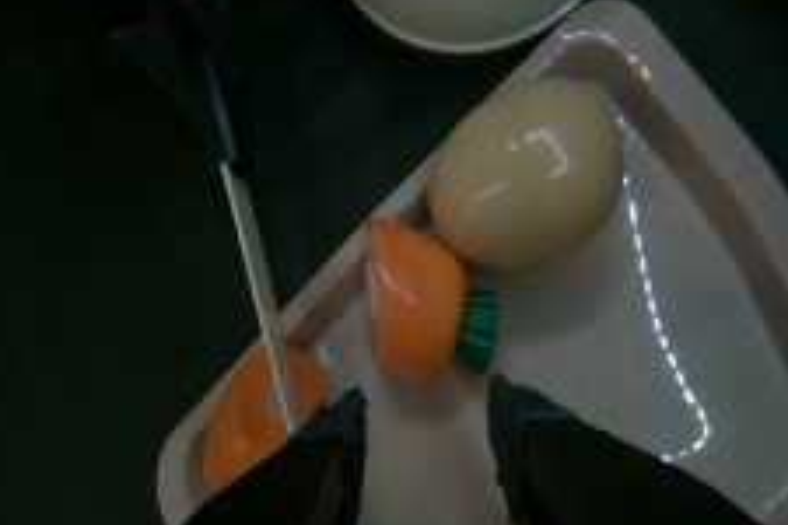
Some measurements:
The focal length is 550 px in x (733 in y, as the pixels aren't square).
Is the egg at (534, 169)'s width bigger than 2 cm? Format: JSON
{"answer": true}
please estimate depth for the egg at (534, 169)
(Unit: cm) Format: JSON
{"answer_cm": 15.1}
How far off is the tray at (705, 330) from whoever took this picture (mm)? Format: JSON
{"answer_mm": 172}
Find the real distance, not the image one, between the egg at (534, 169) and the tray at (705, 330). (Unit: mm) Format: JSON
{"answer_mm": 71}
